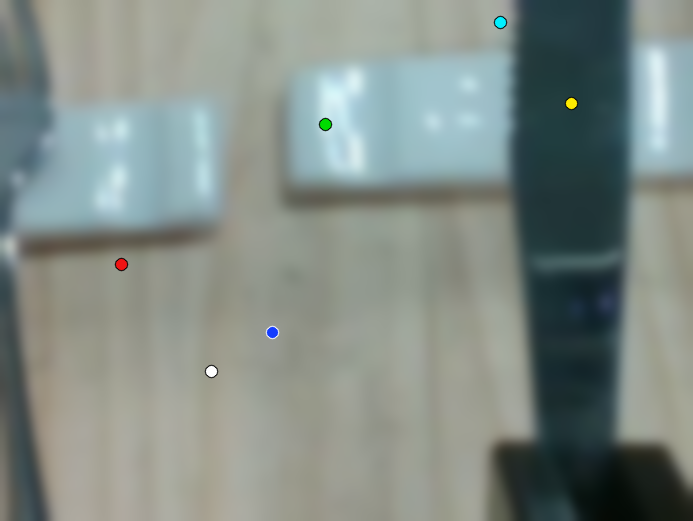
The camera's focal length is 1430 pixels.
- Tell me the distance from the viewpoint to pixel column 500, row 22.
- 350 millimetres.
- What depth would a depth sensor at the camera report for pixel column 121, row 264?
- 347 millimetres.
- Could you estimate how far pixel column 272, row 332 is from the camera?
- 340 millimetres.
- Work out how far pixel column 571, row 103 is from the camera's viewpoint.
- 170 millimetres.
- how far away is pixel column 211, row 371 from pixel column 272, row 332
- 17 millimetres.
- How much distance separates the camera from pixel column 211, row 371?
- 340 millimetres.
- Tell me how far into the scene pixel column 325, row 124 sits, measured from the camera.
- 342 millimetres.
